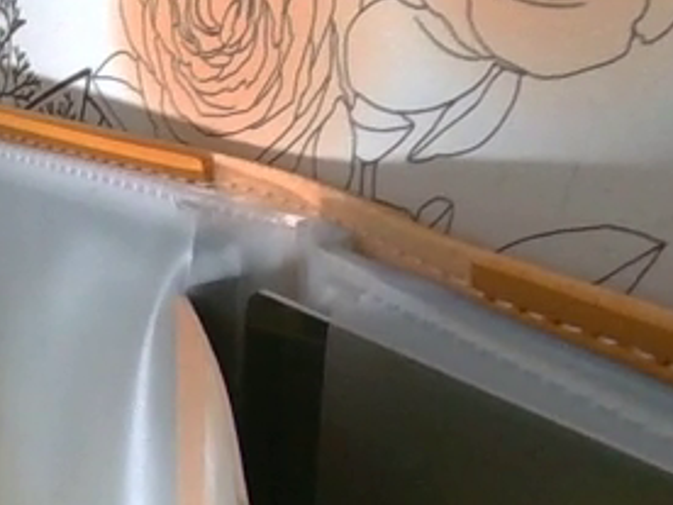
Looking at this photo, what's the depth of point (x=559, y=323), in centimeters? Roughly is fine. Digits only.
9
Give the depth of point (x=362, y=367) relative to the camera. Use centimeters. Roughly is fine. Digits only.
10
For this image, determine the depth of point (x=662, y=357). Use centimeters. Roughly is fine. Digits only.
8
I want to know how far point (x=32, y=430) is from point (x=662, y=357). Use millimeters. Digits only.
95
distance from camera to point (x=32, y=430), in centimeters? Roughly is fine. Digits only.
14
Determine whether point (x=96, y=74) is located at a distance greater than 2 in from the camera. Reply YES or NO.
YES.
